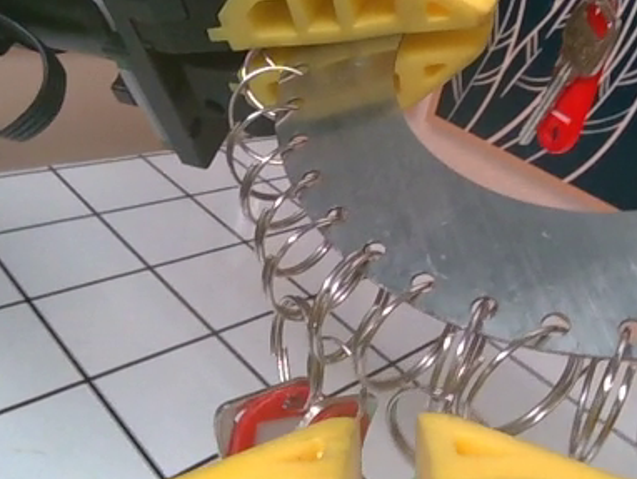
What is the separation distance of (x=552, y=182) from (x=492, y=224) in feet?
1.859

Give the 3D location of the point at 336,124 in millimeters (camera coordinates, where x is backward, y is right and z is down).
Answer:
(-143, 4, -25)

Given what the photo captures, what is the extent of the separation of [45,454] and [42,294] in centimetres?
15.8

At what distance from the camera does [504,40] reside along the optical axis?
0.655m

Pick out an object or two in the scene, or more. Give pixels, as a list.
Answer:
- red-tagged key (280,416)

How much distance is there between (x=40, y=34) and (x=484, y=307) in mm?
137

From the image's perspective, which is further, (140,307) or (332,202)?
(140,307)

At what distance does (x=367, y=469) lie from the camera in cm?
43.2

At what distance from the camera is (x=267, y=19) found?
0.485 ft

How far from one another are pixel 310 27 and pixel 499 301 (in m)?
0.075

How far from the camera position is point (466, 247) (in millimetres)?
120

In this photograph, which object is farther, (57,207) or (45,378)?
(57,207)

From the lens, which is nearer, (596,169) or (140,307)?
(140,307)

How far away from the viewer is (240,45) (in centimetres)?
15.1

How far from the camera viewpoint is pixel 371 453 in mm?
445

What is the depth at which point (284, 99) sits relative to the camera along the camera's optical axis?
0.493ft

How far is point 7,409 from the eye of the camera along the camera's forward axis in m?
0.425

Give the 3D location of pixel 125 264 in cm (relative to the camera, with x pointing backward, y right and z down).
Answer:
(-58.0, -16.3, 2.1)
